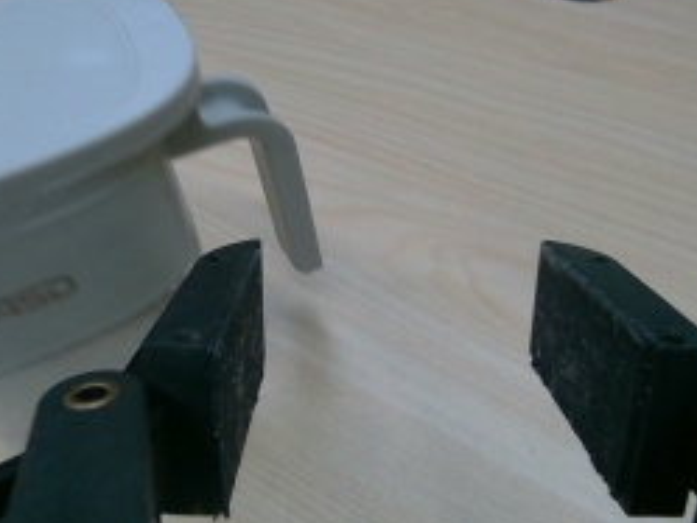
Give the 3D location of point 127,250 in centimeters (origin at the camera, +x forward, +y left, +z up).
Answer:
(12.6, 4.6, 0.2)

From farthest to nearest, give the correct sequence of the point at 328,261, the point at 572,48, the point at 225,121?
the point at 572,48, the point at 328,261, the point at 225,121

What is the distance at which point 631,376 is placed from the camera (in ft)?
0.243

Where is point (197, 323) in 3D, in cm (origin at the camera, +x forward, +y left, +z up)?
(7.6, 1.9, -0.8)

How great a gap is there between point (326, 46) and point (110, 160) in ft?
0.851

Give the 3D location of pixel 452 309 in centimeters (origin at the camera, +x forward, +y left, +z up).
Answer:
(22.2, -3.8, -1.7)

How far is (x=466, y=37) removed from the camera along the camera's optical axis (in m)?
0.350

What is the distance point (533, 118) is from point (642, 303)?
23.4 centimetres

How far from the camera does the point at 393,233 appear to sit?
9.75 inches

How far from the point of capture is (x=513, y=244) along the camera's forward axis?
0.242m

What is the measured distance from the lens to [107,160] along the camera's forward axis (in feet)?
0.374

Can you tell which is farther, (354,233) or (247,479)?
(354,233)

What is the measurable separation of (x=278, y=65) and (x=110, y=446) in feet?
0.998

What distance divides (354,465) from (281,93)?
0.667 ft

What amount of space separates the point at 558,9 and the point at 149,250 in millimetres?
330

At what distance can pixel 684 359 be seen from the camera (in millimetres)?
70

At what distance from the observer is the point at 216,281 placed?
0.290 feet

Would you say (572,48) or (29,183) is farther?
(572,48)

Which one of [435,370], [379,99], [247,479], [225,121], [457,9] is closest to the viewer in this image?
[225,121]

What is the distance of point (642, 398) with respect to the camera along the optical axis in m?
0.073

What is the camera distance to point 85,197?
0.373 ft

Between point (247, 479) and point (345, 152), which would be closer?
point (247, 479)

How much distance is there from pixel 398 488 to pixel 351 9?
0.299 metres
